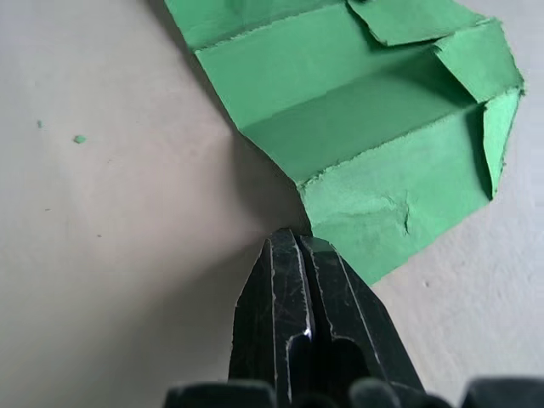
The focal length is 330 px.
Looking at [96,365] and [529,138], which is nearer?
[96,365]

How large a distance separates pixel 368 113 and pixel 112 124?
83 mm

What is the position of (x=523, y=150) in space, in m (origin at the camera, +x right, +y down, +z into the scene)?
(0.102, -0.021, 0.134)

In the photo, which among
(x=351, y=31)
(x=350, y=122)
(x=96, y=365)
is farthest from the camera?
(x=351, y=31)

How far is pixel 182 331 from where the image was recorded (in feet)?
0.303

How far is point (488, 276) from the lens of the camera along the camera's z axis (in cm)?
11.5

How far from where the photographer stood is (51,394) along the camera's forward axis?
83 mm

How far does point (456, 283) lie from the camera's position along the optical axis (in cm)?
11.2

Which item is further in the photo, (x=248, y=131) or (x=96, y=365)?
(x=248, y=131)

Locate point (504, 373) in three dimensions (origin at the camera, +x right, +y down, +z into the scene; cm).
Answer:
(7.4, 5.5, 10.6)

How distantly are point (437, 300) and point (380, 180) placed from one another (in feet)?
0.147

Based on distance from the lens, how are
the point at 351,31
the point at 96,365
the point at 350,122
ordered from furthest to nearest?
the point at 351,31, the point at 350,122, the point at 96,365

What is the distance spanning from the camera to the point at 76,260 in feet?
0.306

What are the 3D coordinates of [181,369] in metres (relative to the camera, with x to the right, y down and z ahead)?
(-0.025, 0.045, 0.089)

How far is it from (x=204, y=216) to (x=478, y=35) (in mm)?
123

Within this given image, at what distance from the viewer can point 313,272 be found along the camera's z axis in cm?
7.5

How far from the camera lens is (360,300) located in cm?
6.7

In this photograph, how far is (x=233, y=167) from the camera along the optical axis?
0.362 feet

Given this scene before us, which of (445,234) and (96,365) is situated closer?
(96,365)

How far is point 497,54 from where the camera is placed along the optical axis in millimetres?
125

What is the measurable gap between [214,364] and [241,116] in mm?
76

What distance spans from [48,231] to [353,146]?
0.300 feet

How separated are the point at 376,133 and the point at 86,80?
0.314 ft
